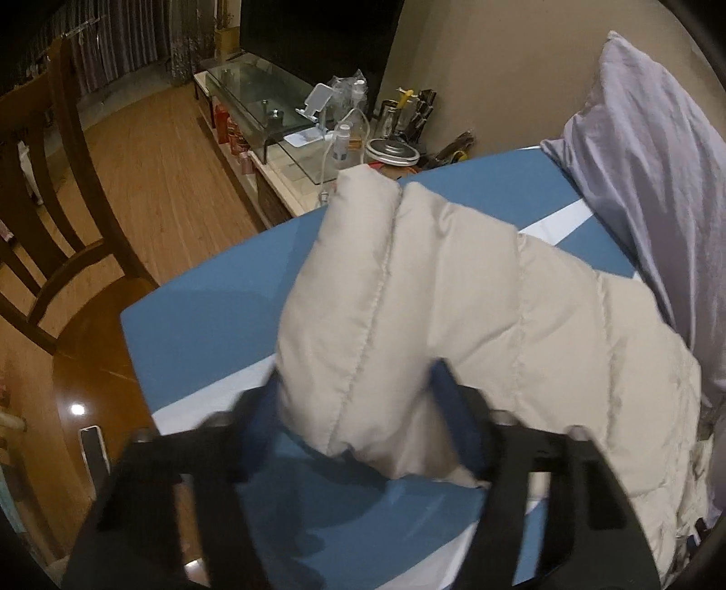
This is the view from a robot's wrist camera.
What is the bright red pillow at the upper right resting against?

The pillow is pale lavender-grey, not bright red; it rests against the wall.

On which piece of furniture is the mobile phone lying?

On the seat of the chair.

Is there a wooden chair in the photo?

Yes, there is.

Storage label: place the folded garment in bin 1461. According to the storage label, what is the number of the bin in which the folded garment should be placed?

Bin 1461.

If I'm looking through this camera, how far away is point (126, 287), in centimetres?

46.3

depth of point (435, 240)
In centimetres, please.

13.9

